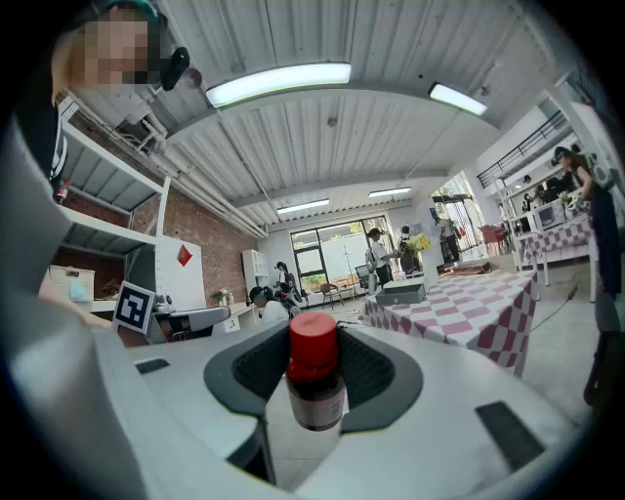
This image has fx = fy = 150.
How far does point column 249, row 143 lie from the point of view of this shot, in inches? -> That's 69.2 in.
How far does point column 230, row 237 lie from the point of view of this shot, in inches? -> That's 127.0 in.
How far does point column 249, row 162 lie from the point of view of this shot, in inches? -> That's 83.5 in.
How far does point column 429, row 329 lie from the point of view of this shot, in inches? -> That's 13.7 in.
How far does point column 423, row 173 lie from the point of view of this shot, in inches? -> That's 121.5 in.
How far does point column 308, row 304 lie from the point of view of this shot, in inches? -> That's 173.0 in.
